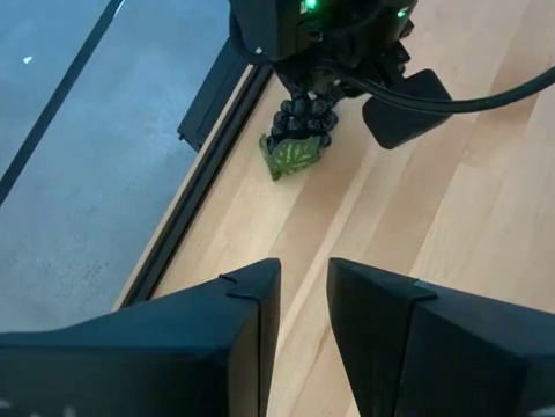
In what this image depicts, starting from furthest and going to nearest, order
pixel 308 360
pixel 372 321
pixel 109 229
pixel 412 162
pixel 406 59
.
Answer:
pixel 109 229
pixel 412 162
pixel 308 360
pixel 406 59
pixel 372 321

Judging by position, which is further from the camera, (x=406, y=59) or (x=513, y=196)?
(x=513, y=196)

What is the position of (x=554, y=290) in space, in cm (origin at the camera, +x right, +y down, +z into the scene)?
(26.0, 7.7, 35.1)

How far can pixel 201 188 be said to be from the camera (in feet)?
1.425

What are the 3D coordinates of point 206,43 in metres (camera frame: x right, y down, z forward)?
(-0.284, -0.655, 1.484)

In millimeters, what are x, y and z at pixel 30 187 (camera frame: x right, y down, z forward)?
(-970, -84, 1443)

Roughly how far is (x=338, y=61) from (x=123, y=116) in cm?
137.1

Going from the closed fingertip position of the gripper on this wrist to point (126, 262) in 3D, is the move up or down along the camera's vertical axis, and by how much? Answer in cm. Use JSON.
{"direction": "down", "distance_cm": 16.5}

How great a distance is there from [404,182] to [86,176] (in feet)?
4.348

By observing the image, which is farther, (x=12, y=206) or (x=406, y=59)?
(x=12, y=206)

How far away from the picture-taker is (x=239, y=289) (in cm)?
7.6

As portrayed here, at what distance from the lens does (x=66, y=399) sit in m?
0.037

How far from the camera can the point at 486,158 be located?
0.399 meters

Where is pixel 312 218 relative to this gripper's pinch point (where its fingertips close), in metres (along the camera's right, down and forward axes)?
(0.030, -0.009, 0.303)

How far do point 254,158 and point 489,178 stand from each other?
25.6cm

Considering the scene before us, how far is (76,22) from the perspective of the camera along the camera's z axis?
1.657 meters

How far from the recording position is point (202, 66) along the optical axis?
1.451 metres

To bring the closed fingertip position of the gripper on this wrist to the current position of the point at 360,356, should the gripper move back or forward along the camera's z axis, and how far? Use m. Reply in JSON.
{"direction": "back", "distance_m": 0.033}

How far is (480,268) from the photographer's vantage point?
0.368 meters

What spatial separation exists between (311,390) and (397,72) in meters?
0.295

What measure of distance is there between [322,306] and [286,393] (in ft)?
0.299

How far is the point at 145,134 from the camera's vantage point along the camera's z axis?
4.625 ft

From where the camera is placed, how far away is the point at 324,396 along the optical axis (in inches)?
14.05

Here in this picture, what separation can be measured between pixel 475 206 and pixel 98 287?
123.4 cm

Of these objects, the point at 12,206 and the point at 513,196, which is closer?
the point at 513,196

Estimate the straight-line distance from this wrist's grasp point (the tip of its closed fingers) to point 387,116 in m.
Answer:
0.202

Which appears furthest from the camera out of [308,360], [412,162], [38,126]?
[38,126]
